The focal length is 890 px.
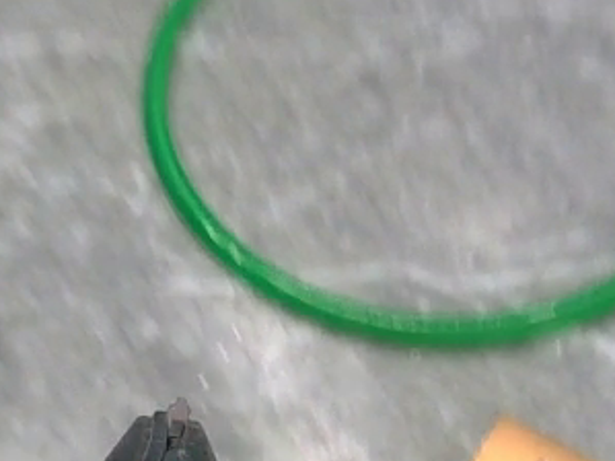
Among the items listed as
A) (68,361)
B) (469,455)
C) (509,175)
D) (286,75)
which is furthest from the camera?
(286,75)

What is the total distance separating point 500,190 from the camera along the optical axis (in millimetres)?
415

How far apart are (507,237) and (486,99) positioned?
0.237 ft

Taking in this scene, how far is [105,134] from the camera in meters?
0.436

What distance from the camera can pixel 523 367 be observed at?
37.7 centimetres

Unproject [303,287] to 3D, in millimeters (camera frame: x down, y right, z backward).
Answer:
(25, -3, -388)

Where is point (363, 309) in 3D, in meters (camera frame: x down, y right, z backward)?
(0.034, 0.023, -0.384)

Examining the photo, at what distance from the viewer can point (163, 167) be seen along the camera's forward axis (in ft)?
1.367

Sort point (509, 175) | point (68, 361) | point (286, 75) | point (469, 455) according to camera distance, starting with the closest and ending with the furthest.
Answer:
point (469, 455) < point (68, 361) < point (509, 175) < point (286, 75)

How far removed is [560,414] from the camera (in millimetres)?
367

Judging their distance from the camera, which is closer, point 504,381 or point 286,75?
point 504,381

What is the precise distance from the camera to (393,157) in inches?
16.71

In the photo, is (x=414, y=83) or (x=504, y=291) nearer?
(x=504, y=291)

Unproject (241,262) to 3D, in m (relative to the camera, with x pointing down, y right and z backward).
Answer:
(0.014, -0.030, -0.394)

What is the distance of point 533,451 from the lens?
346mm

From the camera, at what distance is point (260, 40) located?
1.504ft

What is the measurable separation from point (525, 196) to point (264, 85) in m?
0.134

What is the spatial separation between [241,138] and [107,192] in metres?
0.069

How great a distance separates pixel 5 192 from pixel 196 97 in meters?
0.104

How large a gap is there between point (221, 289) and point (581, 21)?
0.216 metres

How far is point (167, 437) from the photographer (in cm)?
13.0

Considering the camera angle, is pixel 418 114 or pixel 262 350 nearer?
pixel 262 350

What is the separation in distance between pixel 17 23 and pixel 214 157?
0.456ft
